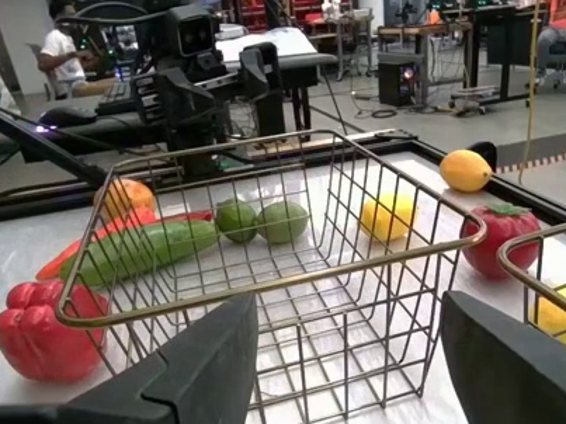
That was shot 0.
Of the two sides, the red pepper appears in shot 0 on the left.
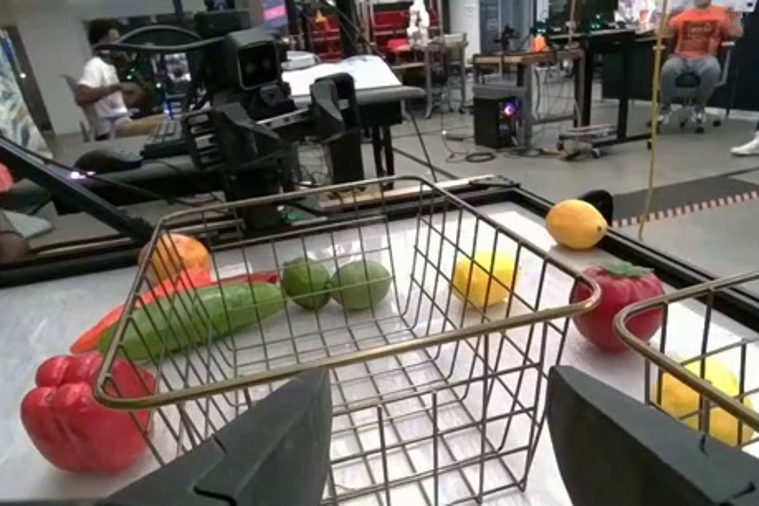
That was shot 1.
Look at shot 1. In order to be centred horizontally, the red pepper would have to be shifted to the right.
